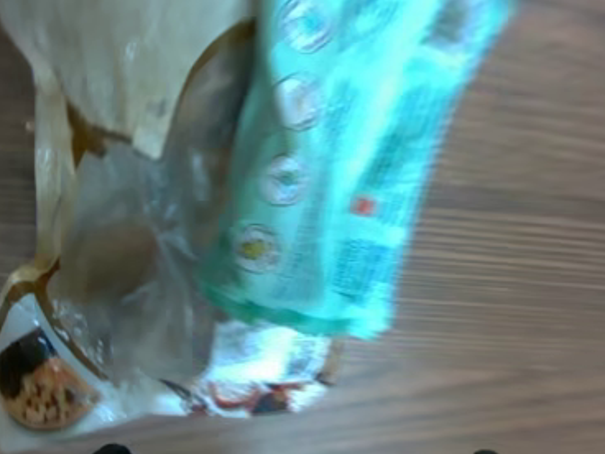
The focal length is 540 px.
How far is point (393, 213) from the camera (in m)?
0.157
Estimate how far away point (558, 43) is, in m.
0.182
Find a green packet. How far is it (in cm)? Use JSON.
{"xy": [369, 53], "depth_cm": 13.6}
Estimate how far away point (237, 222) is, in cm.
14.8
